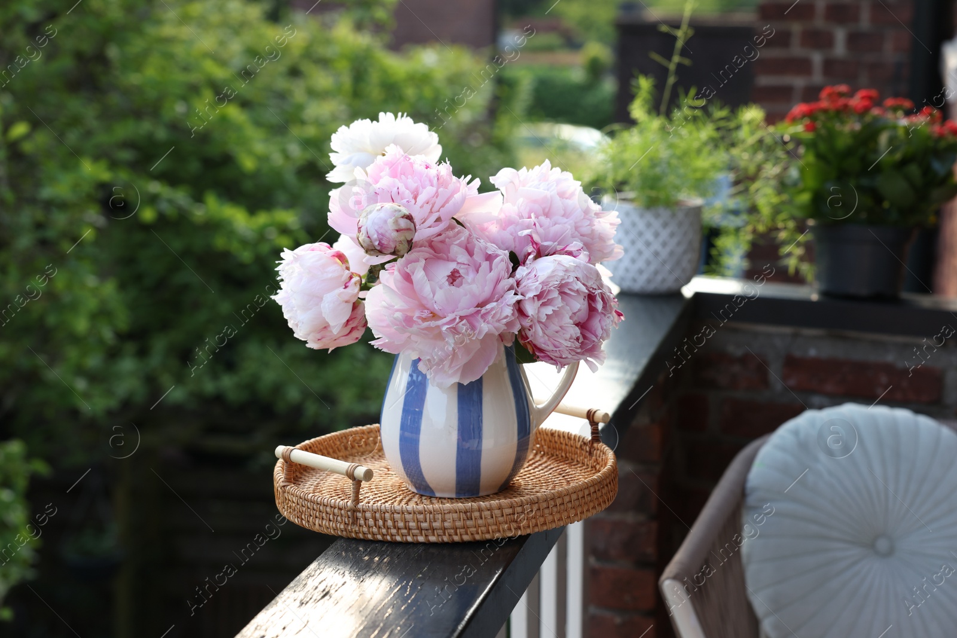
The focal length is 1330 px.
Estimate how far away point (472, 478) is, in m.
1.19
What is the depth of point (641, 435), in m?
1.96
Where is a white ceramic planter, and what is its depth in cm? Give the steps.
Pixel: (655, 248)
Opposite edges: (621, 289), (693, 204)
Apparent span = √((693 − 621)² + (289 − 204)²) = 111 px
True span ≈ 17.2 cm
Distance from the camera = focal length × true span ÷ apparent span = 1330 × 17.2 ÷ 111 = 206.1 cm
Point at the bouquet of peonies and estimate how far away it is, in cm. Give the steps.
Pixel: (451, 259)
Opposite edges: (285, 250), (612, 293)
Apparent span = √((612 − 285)² + (293 − 250)²) = 330 px
True span ≈ 27.8 cm
Distance from the camera = focal length × true span ÷ apparent span = 1330 × 27.8 ÷ 330 = 112.0 cm
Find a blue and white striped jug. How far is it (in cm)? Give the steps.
Pixel: (462, 427)
Opposite edges: (382, 446), (567, 390)
Apparent span = √((567 − 382)² + (446 − 390)²) = 193 px
True span ≈ 17.3 cm
Distance from the camera = focal length × true span ÷ apparent span = 1330 × 17.3 ÷ 193 = 119.2 cm
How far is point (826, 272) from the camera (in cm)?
209.4
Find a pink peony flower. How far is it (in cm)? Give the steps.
Pixel: (546, 217)
Opposite edges: (457, 215), (613, 232)
Apparent span = √((613 − 457)² + (232 − 215)²) = 157 px
True span ≈ 13.7 cm
Distance from the camera = focal length × true span ÷ apparent span = 1330 × 13.7 ÷ 157 = 116.1 cm
